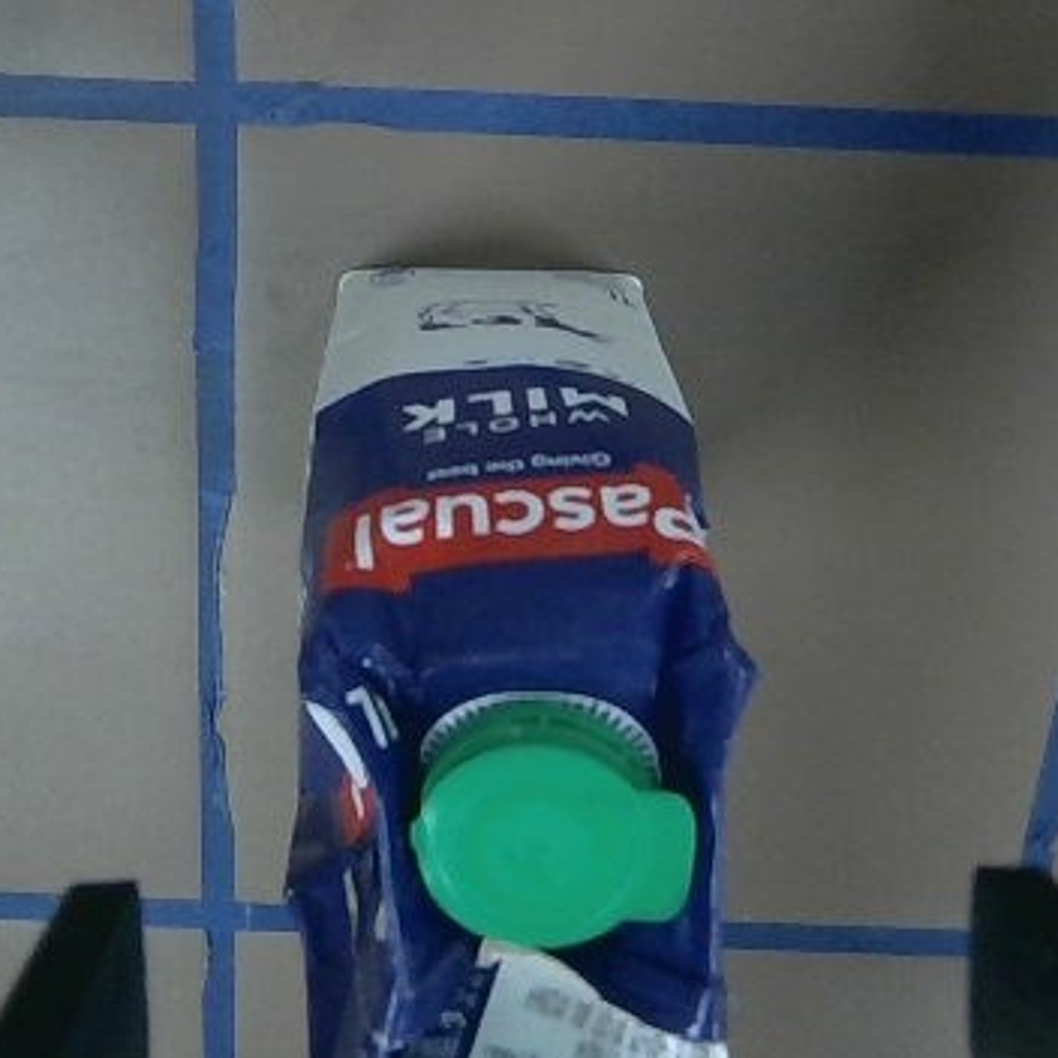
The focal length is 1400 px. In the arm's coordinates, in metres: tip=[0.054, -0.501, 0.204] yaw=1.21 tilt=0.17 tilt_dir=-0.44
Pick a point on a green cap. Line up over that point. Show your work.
Green cap: at (551, 849)
Going straight down, the gripper lands at: (540, 827)
Gap right in the image ≈ 0.001 m
Gap up in the image ≈ -0.004 m
Image right, in the arm's axes = (cos(yaw), sin(yaw)) = (cos(1.21), sin(1.21)) = (0.353, 0.936)
Image up, in the arm's axes = (-sin(yaw), cos(yaw)) = (-0.936, 0.353)
Move = gap right · image right + gap up · image up = 0.001 · (0.353, 0.936) + (-0.004) · (-0.936, 0.353) = (0.004, 0.000) m
New position = tip + move = (0.054, -0.501) + (0.004, 0.000) = (0.058, -0.501) m
Distance to move = √(0.004² + 0.000²) = 0.004 m
Lined up before the move (within 0.02 m)? 0.004 < 0.02, so yes
